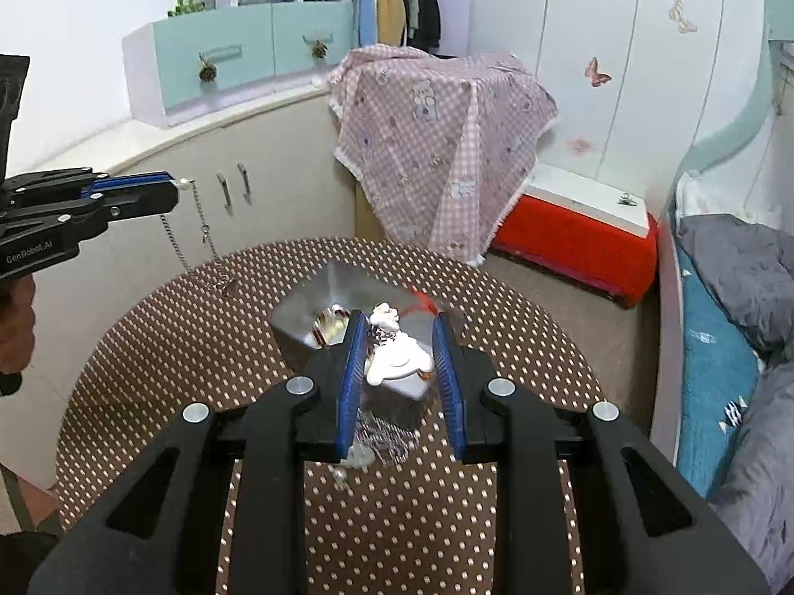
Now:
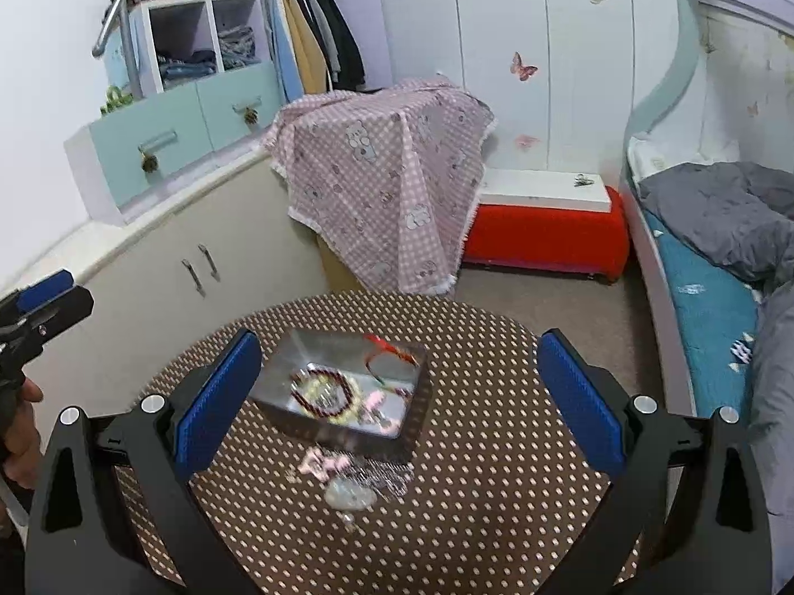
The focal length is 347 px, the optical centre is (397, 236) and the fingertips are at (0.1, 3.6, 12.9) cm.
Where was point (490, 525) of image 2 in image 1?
[481, 513]
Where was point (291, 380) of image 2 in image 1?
[314, 316]
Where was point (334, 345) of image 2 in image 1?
[366, 291]
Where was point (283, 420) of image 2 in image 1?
[295, 356]
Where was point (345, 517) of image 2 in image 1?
[337, 472]
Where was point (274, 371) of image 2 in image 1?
[299, 303]
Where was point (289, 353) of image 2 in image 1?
[320, 288]
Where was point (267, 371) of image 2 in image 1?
[290, 302]
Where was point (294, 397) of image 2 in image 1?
[313, 334]
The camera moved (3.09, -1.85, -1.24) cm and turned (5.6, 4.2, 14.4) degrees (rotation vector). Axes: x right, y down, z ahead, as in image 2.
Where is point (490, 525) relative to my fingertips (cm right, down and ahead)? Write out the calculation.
Same point in image 1: (481, 513)
Lens distortion: too large to triangulate
Estimated depth ≈ 19.3 cm
Right of the camera ≈ 7.3 cm
Down from the camera ≈ 22.7 cm
Offset = (right, down, depth) − fingertips = (7.3, 22.7, 19.3) − (0.1, 3.6, 12.9) = (7.2, 19.1, 6.4) cm
Would closing now pinch that exact spot? no
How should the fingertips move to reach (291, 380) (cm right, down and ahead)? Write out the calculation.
Same point in image 1: (314, 316)
Lens distortion: too large to triangulate
Estimated depth ≈ 32.5 cm
Right of the camera ≈ -11.0 cm
Down from the camera ≈ 14.9 cm
Offset = (right, down, depth) − fingertips = (-11.0, 14.9, 32.5) − (0.1, 3.6, 12.9) = (-11.1, 11.3, 19.6) cm
Would closing now pinch that exact spot? no
